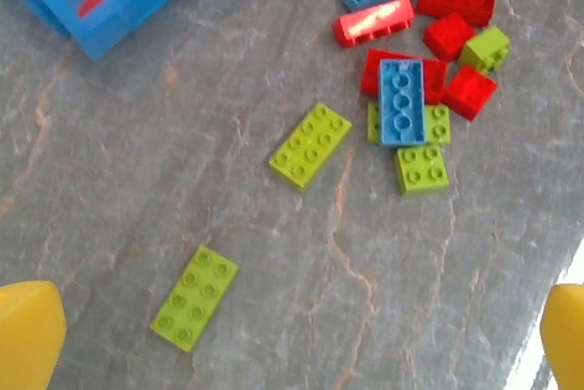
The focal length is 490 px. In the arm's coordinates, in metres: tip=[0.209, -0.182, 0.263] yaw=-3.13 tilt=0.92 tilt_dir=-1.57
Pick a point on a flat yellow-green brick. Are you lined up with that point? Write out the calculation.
Flat yellow-green brick: pixel (196, 295)
Going straight down, the gripper lands at: (305, 353)
Error right in the image ≈ -0.075 m
Error up in the image ≈ 0.037 m
Image right, in the arm's axes = (cos(yaw), sin(yaw)) = (cos(-3.13), sin(-3.13)) = (-1.000, -0.012)
Image up, in the arm's axes = (-sin(yaw), cos(yaw)) = (0.012, -1.000)
Move = error right · image right + error up · image up = -0.075 · (-1.000, -0.012) + 0.037 · (0.012, -1.000) = (0.075, -0.036) m
Target = tip + move = (0.209, -0.182) + (0.075, -0.036) = (0.284, -0.218) m
Distance to move = √(0.075² + (-0.036)²) = 0.083 m
Lined up (within 0.02 m)? 0.083 ≥ 0.02, so no
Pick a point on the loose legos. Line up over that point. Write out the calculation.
Loose legos: pixel (425, 63)
Going straight down, the gripper lands at: (305, 353)
Error right in the image ≈ 0.098 m
Error up in the image ≈ 0.210 m
Image right, in the arm's axes = (cos(yaw), sin(yaw)) = (cos(-3.13), sin(-3.13)) = (-1.000, -0.012)
Image up, in the arm's axes = (-sin(yaw), cos(yaw)) = (0.012, -1.000)
Move = error right · image right + error up · image up = 0.098 · (-1.000, -0.012) + 0.210 · (0.012, -1.000) = (-0.095, -0.211) m
Target = tip + move = (0.209, -0.182) + (-0.095, -0.211) = (0.114, -0.393) m
Distance to move = √((-0.095)² + (-0.211)²) = 0.231 m
Lined up before moving (within 0.02 m)? 0.231 ≥ 0.02, so no
